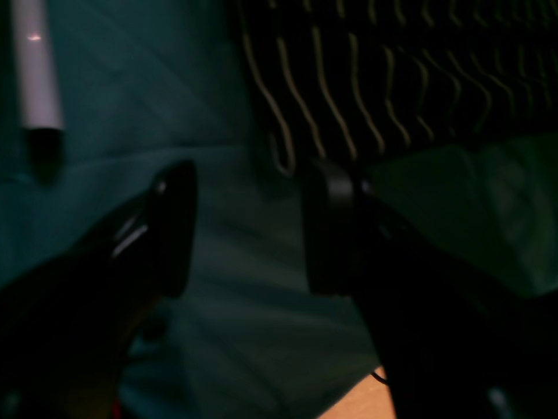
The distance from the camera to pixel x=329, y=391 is 22.8 centimeters.
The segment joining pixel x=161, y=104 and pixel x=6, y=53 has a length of 8.9 centimeters.
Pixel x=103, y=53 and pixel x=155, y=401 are 21.7 centimeters apart.
